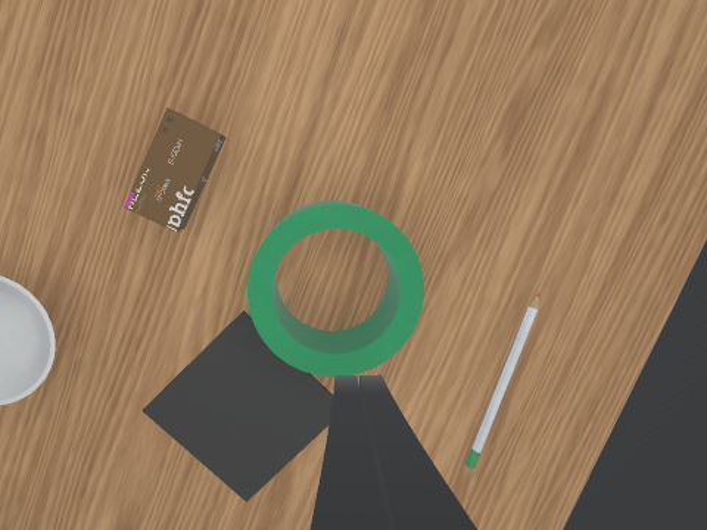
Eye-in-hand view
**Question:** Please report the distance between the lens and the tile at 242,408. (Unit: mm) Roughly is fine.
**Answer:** 356 mm

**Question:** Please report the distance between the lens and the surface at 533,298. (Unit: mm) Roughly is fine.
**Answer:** 365 mm

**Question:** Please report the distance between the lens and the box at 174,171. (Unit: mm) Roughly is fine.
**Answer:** 306 mm

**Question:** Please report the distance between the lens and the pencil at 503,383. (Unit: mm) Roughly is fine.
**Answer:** 366 mm

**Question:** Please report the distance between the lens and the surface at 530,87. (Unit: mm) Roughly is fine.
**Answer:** 341 mm

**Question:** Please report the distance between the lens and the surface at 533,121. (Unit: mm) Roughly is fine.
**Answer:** 345 mm

